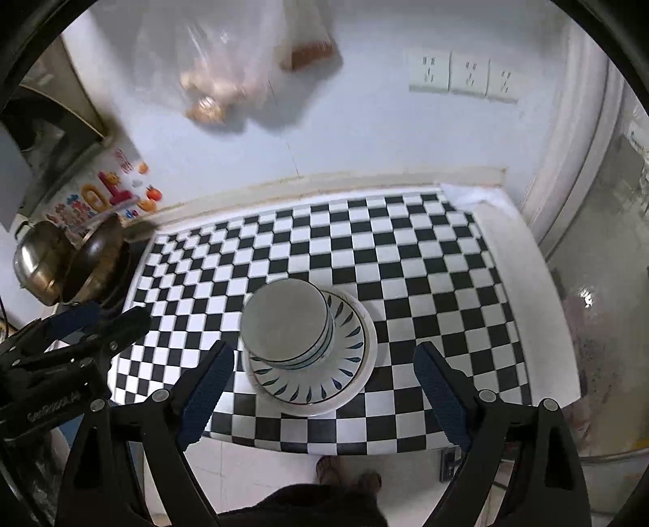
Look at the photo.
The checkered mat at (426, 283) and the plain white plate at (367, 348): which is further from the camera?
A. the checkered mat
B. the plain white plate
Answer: A
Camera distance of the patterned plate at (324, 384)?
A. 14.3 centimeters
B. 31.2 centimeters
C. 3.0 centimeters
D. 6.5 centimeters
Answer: B
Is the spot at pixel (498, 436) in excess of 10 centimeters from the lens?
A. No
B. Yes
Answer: A
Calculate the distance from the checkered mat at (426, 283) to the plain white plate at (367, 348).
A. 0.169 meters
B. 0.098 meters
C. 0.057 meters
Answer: A
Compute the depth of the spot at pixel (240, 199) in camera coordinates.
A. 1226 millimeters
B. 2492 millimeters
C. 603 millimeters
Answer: C
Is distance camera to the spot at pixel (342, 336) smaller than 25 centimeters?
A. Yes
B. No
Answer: B
